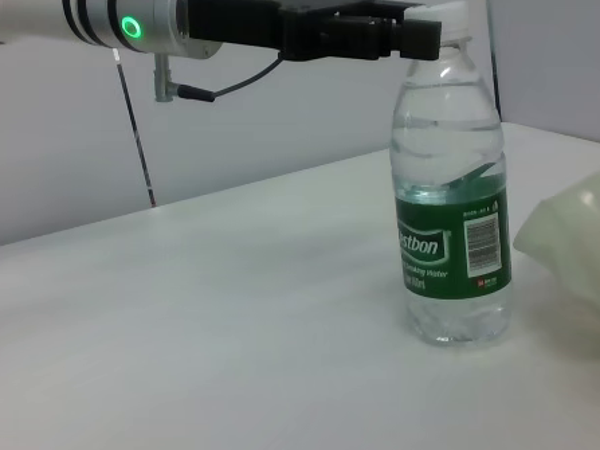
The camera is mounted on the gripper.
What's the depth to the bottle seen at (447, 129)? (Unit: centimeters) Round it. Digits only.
40

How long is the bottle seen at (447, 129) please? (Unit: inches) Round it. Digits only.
7

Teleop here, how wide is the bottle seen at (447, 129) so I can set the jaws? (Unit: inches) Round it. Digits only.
2

